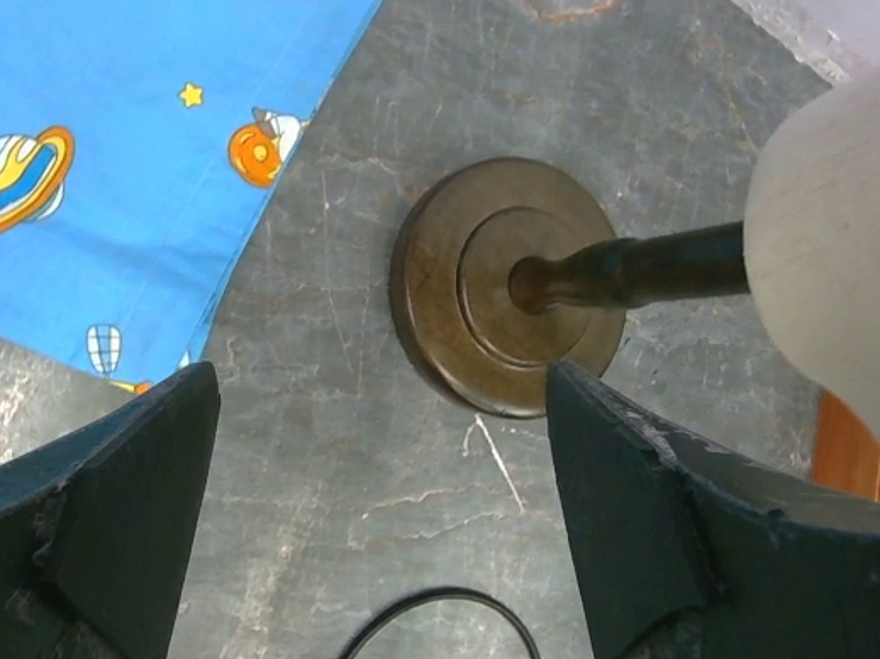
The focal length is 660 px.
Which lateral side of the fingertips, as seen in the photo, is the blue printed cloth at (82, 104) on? Left.
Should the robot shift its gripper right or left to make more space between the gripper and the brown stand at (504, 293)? Left.
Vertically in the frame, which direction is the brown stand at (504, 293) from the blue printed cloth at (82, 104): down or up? Down.
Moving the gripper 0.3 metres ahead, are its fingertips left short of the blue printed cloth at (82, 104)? No.
